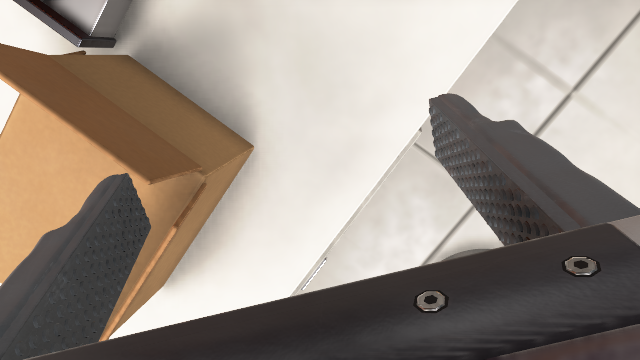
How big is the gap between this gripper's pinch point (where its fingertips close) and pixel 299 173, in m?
0.32

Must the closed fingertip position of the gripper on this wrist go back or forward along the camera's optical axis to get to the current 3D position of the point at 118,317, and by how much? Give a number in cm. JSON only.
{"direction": "forward", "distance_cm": 14.8}

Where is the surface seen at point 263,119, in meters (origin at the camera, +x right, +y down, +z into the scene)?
(-0.056, -0.060, 0.498)

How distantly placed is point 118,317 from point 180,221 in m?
0.08

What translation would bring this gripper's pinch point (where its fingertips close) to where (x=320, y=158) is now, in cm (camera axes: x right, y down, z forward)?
(1.3, -1.6, 31.3)

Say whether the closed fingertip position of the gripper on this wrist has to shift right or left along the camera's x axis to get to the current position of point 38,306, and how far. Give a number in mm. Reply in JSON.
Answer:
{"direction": "left", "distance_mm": 51}

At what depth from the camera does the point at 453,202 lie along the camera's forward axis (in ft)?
4.05

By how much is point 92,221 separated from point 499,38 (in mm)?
1136

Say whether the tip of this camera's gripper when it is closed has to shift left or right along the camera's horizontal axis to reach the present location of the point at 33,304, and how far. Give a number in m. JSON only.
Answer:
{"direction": "left", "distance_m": 0.052}

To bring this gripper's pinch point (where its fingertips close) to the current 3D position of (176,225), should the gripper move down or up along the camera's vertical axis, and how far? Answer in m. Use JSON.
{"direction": "down", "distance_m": 0.034}

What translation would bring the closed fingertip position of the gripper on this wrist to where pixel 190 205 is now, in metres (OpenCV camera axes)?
(-0.076, 0.023, 0.157)

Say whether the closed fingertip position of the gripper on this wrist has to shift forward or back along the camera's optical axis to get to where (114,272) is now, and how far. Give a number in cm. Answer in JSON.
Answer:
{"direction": "back", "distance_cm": 3.4}

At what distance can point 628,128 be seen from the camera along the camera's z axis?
1.13 meters

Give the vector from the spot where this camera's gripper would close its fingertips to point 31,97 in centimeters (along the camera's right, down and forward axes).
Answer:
(-15.0, -4.1, 9.8)

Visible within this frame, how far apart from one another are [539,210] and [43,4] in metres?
0.50

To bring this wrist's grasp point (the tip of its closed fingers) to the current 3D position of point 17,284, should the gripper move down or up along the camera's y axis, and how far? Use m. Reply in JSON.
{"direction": "down", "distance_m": 0.031}

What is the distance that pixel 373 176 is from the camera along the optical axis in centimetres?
49.4

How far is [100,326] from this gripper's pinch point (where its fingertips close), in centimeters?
8.1

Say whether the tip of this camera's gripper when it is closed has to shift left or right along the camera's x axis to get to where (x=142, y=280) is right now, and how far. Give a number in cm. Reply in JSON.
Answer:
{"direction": "left", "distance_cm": 10.2}

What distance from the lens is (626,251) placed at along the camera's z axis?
0.224ft
